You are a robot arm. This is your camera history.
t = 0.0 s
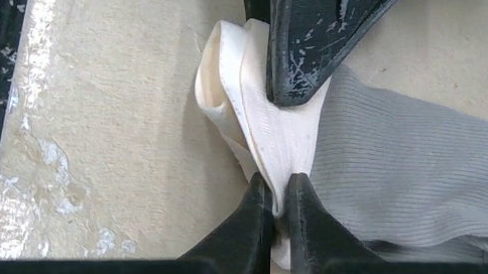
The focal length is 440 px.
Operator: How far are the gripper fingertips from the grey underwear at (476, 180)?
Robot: roughly 3.7 in
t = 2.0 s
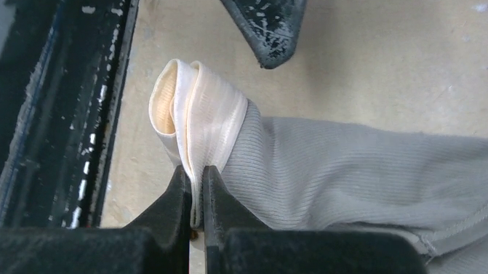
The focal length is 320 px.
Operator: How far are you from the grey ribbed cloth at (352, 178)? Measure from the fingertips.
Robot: roughly 3.0 in
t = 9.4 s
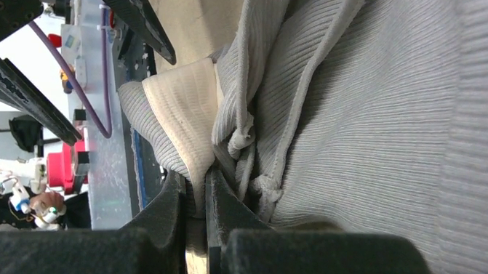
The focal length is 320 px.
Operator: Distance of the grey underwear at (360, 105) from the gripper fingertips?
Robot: roughly 3.1 in
